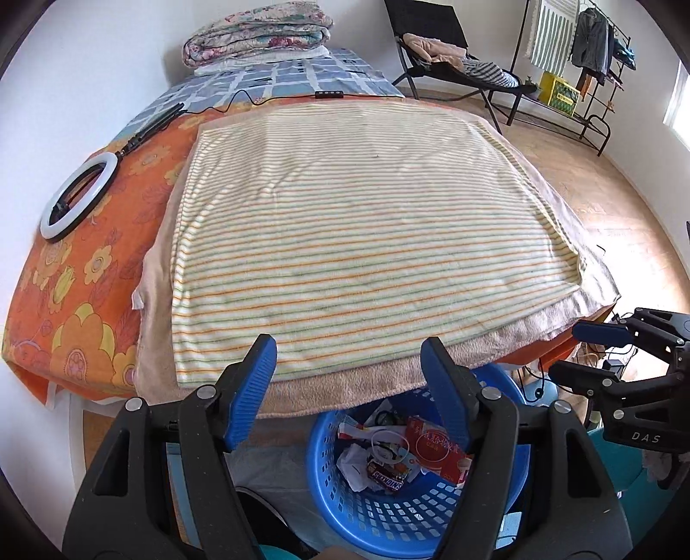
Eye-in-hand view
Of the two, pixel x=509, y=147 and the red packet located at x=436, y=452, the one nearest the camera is the red packet located at x=436, y=452.
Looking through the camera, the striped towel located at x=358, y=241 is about 10 in away.
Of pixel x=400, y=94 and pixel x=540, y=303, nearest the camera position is pixel x=540, y=303.
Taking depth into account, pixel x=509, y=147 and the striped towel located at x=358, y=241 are 19 in apart.
